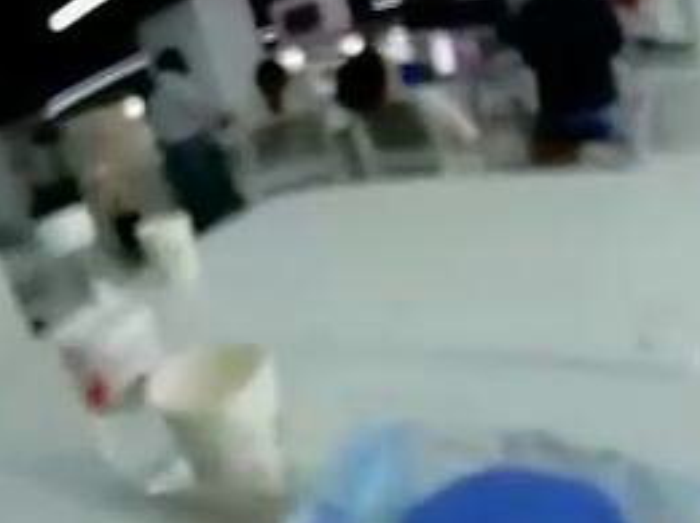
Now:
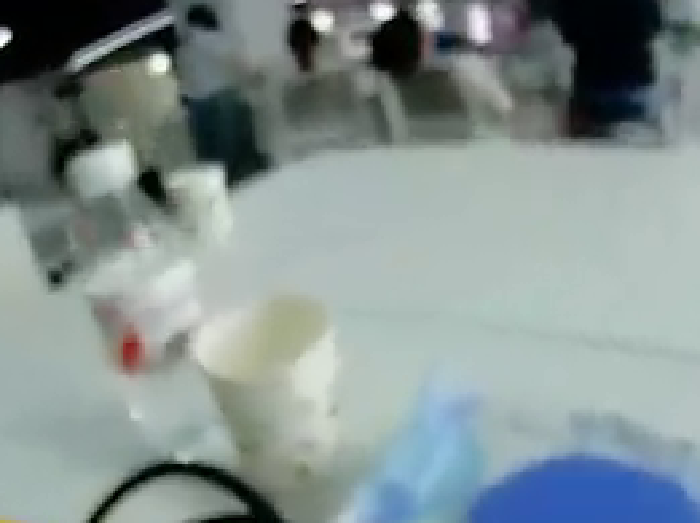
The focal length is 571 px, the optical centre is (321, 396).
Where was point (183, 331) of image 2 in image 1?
[143, 375]
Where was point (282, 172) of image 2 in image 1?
[247, 217]
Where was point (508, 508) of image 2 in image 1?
[435, 519]
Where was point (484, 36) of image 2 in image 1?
[449, 65]
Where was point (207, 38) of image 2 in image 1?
[178, 82]
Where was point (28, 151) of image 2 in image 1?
[8, 198]
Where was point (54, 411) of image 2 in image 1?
[36, 453]
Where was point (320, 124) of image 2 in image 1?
[291, 162]
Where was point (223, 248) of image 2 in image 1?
[190, 292]
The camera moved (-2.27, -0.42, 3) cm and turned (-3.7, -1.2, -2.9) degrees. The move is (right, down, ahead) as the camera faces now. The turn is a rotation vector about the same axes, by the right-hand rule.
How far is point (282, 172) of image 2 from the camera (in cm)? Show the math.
Match in image 1: (247, 217)
Lens distortion: too large to triangulate
Depth by eye: about 96.3 cm
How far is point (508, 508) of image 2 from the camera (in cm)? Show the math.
Match in image 1: (435, 519)
Lens distortion: too large to triangulate
Depth by eye: about 22.9 cm
